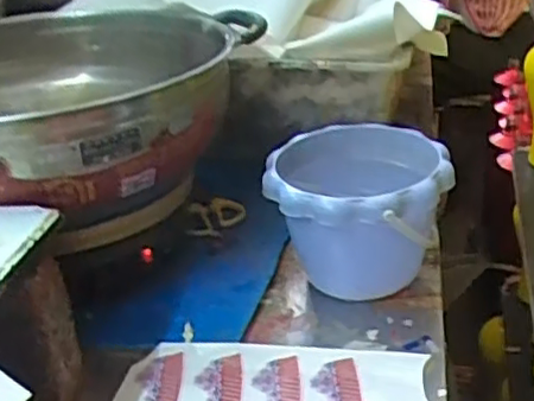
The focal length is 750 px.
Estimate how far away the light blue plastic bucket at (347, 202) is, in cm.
65.9
